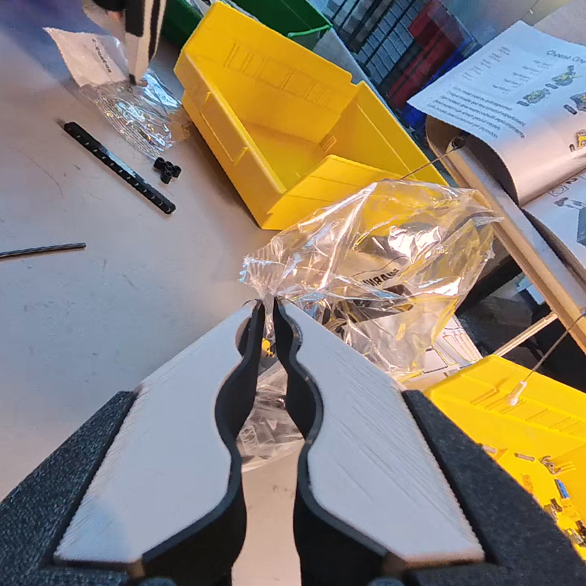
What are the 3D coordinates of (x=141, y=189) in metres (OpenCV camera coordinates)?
(-0.125, -0.081, 0.370)

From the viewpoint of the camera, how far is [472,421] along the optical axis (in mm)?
400

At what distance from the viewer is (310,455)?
0.253 feet

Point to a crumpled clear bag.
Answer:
(375,273)

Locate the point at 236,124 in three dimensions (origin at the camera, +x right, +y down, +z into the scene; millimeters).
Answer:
(-55, -154, 441)

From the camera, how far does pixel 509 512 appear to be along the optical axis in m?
0.067

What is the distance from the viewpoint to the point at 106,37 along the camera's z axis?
1.472 feet

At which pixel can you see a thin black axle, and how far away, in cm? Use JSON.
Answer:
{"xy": [32, 251], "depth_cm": 26.7}

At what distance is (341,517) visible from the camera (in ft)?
0.215

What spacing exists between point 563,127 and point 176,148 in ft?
1.102

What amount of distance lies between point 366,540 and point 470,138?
0.426m

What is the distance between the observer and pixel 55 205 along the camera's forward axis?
1.002 ft

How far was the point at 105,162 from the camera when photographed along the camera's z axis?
36.6 cm

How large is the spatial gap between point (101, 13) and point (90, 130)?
0.337 feet

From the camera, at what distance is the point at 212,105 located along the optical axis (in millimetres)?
457
